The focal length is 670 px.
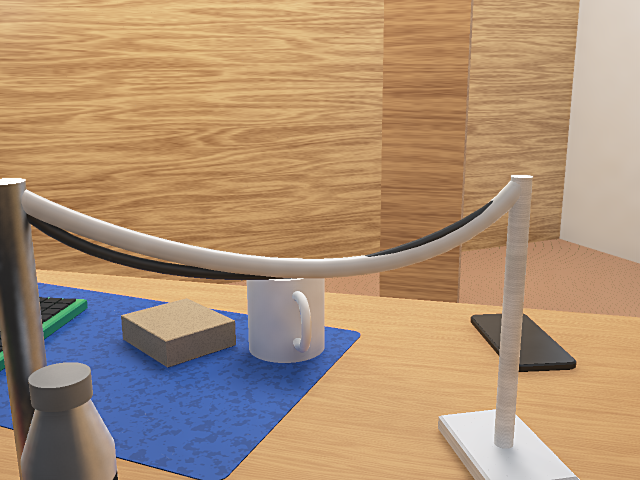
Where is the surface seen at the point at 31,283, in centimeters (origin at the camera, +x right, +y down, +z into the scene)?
(-17.7, 2.7, 41.0)

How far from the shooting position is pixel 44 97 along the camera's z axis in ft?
9.37

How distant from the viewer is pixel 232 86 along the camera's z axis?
10.404 ft

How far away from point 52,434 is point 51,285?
2.178 ft

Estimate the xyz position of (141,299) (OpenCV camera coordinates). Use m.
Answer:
(-0.237, 0.079, 0.888)

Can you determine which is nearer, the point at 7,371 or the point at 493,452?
the point at 7,371

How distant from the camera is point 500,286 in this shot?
3311 mm

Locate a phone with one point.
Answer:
(533, 344)

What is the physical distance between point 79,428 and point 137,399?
0.950 feet

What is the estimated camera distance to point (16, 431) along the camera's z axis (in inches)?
16.85

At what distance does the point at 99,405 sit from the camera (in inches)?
23.93

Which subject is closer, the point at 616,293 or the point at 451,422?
the point at 451,422

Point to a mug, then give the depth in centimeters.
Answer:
(283, 319), 68.1 centimeters

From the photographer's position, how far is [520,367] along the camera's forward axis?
66.9cm

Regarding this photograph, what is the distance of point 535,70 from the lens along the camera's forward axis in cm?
385.8

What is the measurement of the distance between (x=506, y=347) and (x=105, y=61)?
9.163ft

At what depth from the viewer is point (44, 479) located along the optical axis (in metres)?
0.33

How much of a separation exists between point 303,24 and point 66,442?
312.7 cm

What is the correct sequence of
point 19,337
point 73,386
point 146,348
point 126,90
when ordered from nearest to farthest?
point 73,386
point 19,337
point 146,348
point 126,90
